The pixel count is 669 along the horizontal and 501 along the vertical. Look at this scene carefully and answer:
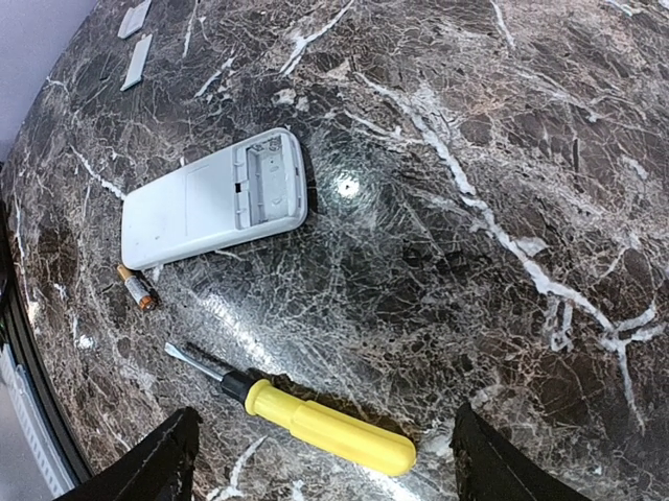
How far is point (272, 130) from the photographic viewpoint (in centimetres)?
17.7

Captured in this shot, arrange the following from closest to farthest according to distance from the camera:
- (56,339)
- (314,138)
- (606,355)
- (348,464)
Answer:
(606,355) < (348,464) < (314,138) < (56,339)

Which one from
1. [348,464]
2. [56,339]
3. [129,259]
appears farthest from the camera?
[56,339]

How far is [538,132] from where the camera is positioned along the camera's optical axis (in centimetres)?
14.0

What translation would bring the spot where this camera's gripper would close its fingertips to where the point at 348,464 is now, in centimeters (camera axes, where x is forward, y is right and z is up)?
(5.7, 1.1, -5.1)

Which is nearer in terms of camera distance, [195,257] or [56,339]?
[195,257]

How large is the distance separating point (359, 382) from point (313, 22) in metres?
0.216

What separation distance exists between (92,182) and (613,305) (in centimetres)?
37.6

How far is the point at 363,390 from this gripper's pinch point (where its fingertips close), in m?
0.065

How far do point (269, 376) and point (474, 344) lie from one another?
0.101 m

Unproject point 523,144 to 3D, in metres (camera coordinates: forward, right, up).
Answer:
(0.143, 0.092, 0.049)

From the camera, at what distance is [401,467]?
0.422 ft

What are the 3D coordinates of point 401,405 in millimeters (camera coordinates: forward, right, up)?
(147, 35, -69)

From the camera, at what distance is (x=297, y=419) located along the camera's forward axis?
0.483ft

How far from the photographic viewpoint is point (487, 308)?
14.0cm

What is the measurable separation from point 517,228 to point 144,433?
257 millimetres

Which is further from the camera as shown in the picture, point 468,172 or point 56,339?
point 56,339

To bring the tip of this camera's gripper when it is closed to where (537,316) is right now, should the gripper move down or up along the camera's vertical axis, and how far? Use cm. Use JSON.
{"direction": "up", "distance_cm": 2.4}

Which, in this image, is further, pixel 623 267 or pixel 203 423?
pixel 203 423

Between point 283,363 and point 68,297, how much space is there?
0.228m

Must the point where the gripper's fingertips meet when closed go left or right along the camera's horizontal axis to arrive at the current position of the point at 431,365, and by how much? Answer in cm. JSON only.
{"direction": "right", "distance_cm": 4.6}

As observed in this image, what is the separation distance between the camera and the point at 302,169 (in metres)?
0.177

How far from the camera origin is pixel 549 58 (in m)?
0.141

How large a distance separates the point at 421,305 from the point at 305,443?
89mm

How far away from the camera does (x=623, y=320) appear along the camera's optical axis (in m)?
0.114

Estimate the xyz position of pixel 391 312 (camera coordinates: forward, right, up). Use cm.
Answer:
(15.6, 3.0, -2.7)

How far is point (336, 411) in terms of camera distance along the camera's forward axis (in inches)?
6.04
